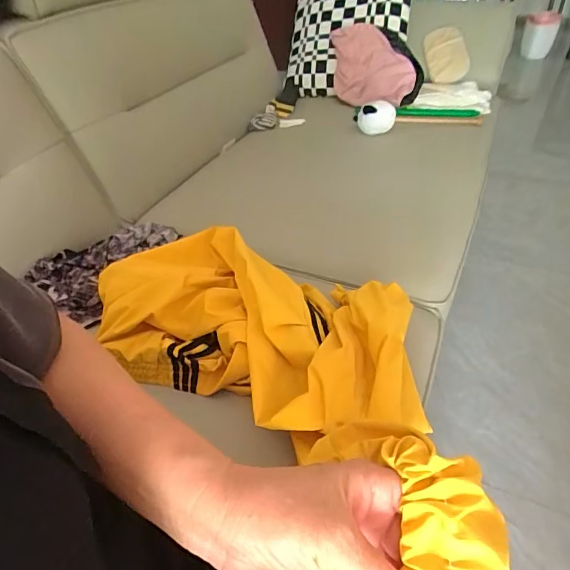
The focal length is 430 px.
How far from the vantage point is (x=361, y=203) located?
53.13 inches

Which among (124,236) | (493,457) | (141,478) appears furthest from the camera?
(493,457)

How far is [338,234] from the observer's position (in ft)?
4.624

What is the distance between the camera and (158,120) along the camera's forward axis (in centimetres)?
107.9

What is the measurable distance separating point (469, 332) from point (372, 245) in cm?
42.4

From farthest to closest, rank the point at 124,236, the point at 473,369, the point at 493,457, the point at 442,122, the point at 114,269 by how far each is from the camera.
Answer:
the point at 442,122 → the point at 473,369 → the point at 493,457 → the point at 124,236 → the point at 114,269

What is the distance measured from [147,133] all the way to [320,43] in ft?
2.474

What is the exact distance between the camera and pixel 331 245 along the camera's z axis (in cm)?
143.3

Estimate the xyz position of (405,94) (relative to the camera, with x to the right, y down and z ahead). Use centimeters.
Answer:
(38.0, -60.1, 133.9)

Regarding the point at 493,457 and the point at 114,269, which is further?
the point at 493,457

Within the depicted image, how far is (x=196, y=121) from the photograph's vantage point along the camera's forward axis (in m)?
1.155

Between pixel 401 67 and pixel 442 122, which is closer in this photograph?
pixel 442 122

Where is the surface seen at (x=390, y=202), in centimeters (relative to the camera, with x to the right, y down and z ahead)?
(33.0, -25.9, 133.5)

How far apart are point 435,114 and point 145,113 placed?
83.4 cm

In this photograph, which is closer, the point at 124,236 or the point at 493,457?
the point at 124,236

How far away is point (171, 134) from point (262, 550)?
1.121 m

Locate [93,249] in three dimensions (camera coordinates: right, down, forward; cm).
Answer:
(-35.7, -6.6, 79.4)

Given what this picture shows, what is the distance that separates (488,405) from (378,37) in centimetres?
114.9

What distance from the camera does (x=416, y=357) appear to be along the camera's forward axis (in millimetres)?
590

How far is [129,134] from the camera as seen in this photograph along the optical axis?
1024mm

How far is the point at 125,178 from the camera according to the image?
3.700 ft

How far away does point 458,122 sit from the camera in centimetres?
121.9

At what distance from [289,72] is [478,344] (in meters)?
1.078
